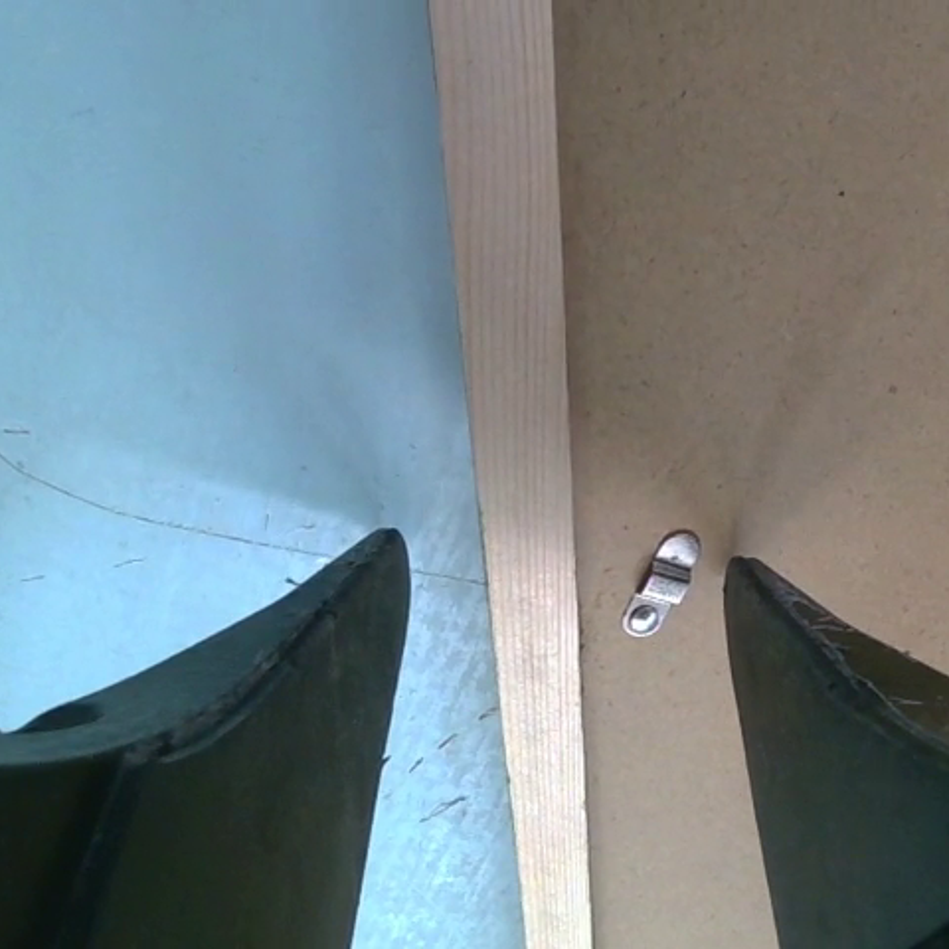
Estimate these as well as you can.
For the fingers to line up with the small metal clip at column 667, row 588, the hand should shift 2 centimeters to the right.
